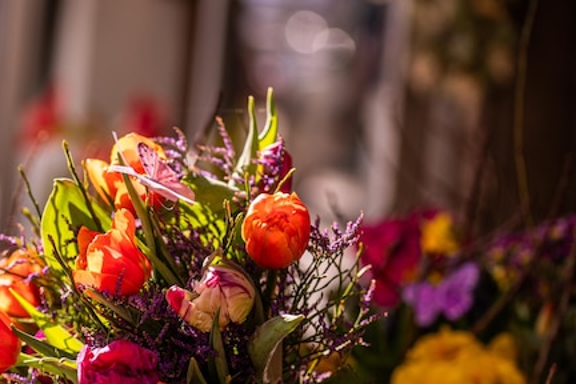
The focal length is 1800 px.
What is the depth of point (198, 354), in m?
1.191
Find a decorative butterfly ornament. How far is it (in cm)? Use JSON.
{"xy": [156, 176], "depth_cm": 120.1}
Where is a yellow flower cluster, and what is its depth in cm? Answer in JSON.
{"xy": [455, 380], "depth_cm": 159.9}
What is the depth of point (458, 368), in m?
1.614
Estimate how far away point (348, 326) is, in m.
1.261
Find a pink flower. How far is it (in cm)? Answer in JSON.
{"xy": [392, 255], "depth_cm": 166.2}
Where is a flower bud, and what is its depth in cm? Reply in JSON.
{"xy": [215, 298], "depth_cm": 115.6}
